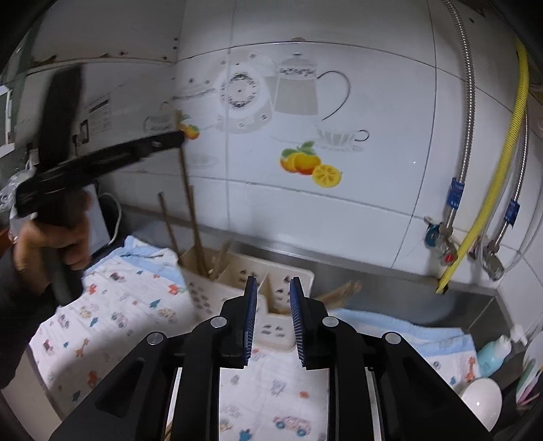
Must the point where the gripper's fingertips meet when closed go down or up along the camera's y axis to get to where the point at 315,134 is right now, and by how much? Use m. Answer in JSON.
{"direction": "up", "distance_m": 0.180}

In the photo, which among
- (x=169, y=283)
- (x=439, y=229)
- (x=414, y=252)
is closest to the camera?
(x=439, y=229)

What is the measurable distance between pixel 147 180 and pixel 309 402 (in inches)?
22.59

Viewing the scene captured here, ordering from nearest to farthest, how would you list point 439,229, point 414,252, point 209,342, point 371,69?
point 209,342 < point 371,69 < point 439,229 < point 414,252

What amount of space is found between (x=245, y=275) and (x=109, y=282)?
37.7cm

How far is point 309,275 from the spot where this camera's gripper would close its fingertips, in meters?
0.16

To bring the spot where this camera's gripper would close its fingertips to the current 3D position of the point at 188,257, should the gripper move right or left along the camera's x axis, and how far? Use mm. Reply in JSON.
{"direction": "left", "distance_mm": 131}

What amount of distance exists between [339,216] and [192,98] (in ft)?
1.13

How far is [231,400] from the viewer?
0.23 metres

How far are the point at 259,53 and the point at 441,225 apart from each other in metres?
0.39

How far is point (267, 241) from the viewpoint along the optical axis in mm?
404

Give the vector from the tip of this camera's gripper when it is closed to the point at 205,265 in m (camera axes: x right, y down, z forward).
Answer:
(-0.112, 0.022, 0.211)

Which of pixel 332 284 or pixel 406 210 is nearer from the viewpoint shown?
pixel 406 210

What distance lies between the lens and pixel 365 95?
0.23 meters

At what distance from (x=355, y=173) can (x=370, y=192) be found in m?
0.04

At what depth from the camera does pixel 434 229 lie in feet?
0.88

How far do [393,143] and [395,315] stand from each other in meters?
0.33

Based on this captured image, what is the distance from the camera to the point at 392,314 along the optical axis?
14.06 inches

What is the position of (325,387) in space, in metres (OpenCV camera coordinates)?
(0.086, 0.246, 0.252)

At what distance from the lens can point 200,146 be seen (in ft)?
1.17

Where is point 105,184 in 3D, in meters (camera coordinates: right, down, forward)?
(-0.560, -0.158, 0.530)

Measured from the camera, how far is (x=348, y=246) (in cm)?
35.3

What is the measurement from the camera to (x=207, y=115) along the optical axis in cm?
32.1

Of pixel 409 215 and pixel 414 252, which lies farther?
pixel 414 252

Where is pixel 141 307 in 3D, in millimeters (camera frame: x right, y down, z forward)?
(-274, 161, 359)

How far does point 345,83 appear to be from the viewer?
23.0 centimetres

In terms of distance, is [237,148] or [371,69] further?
[237,148]
